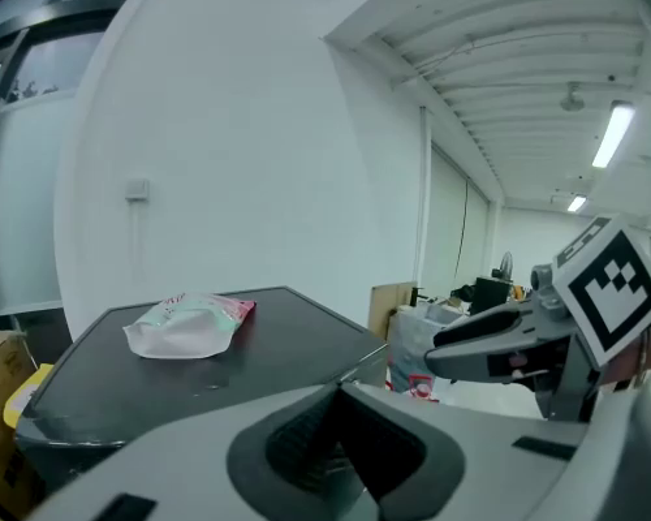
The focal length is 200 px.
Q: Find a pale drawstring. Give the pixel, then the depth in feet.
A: I don't see the pale drawstring anywhere in the frame.
